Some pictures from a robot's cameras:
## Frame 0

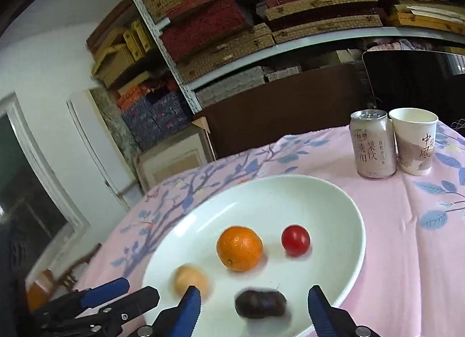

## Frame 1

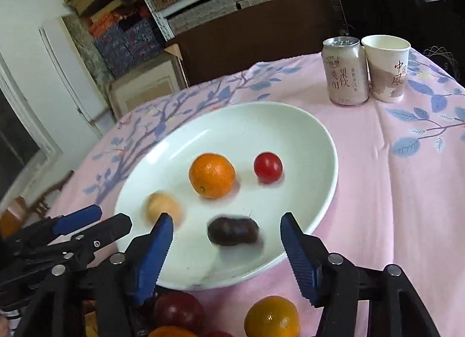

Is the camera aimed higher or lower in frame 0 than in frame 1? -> higher
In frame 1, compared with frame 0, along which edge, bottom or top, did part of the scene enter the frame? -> bottom
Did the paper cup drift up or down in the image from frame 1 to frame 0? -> down
